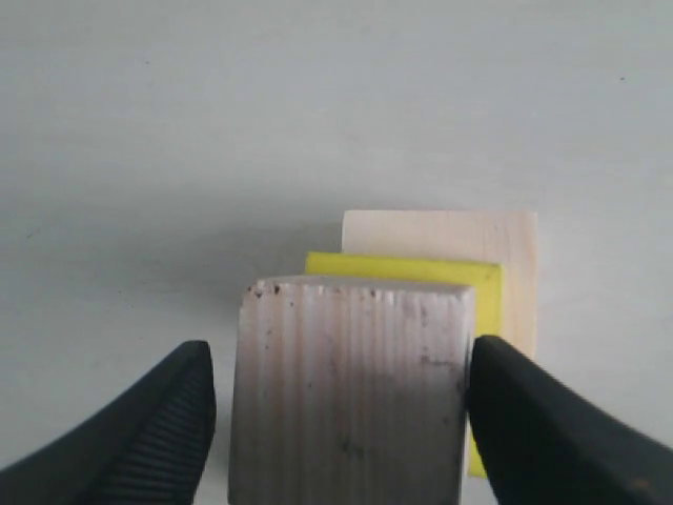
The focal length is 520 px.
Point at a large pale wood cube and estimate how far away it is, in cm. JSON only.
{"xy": [349, 415], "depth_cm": 10.2}
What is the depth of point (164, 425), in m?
0.086
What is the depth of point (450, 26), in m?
0.301
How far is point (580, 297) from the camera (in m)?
0.269
